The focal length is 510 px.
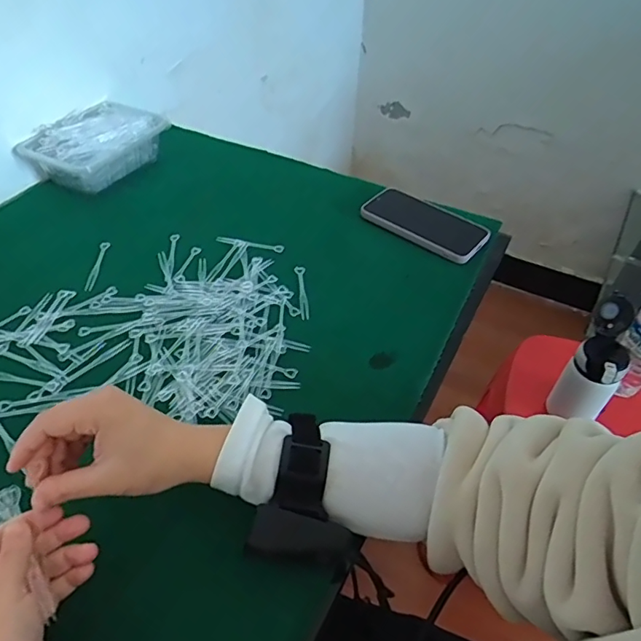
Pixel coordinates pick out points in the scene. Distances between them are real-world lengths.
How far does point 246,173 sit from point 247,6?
1.241 feet

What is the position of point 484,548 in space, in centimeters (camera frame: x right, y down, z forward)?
(10.6, 14.7, 33.0)

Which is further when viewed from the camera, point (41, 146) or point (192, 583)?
point (41, 146)

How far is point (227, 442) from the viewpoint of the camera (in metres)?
0.372

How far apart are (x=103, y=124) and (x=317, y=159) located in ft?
2.633

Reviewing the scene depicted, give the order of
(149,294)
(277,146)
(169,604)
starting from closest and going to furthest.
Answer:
(169,604), (149,294), (277,146)

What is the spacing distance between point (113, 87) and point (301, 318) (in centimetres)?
53.6

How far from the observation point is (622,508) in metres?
0.270

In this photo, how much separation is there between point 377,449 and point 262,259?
0.302 meters

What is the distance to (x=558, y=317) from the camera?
1.661 m

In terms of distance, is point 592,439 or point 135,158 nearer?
point 592,439

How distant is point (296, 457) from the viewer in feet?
1.227

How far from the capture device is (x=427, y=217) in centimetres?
65.4

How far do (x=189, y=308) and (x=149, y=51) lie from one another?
0.512 metres

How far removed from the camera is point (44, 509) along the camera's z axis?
34.6 centimetres

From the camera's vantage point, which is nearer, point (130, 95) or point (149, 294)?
point (149, 294)

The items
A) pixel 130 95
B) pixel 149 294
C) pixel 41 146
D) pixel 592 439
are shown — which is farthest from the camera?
pixel 130 95

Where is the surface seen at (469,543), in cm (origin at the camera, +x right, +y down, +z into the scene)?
(10.0, 14.9, 34.3)

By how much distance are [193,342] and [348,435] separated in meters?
0.206

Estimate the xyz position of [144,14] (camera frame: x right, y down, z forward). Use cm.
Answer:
(-26.9, -46.7, 78.4)

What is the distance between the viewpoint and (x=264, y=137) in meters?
1.198

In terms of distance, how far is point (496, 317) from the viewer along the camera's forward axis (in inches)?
69.55

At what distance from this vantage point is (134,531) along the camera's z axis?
459mm
